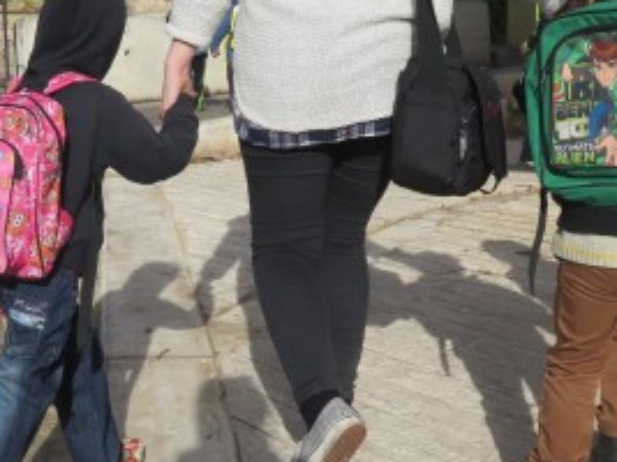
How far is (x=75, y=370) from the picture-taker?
272cm

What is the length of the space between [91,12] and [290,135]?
0.55 m

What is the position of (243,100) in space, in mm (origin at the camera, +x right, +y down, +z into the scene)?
(-141, -285, 2463)

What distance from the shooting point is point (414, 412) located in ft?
10.4

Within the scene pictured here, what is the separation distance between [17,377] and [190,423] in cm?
68

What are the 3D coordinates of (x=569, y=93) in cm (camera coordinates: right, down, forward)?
(54, -29, 234)

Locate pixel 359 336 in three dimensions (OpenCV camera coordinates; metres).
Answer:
(0.12, 0.25, 2.71)

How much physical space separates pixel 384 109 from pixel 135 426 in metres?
1.24

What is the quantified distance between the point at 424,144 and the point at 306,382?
0.60m

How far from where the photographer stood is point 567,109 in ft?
7.70

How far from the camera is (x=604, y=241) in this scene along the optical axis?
2358mm

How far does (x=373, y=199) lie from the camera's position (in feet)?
8.62

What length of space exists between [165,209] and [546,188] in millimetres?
3800

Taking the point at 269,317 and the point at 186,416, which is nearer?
the point at 269,317

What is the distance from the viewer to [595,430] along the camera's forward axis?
8.93 ft

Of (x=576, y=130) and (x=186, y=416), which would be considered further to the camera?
(x=186, y=416)

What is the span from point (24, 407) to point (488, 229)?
3.42m

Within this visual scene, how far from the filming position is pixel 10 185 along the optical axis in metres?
2.37

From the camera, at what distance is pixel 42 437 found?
3.27 metres

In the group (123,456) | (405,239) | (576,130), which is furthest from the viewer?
(405,239)

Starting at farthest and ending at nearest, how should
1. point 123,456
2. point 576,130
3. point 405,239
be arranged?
point 405,239 → point 123,456 → point 576,130

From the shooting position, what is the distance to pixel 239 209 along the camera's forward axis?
6159 millimetres
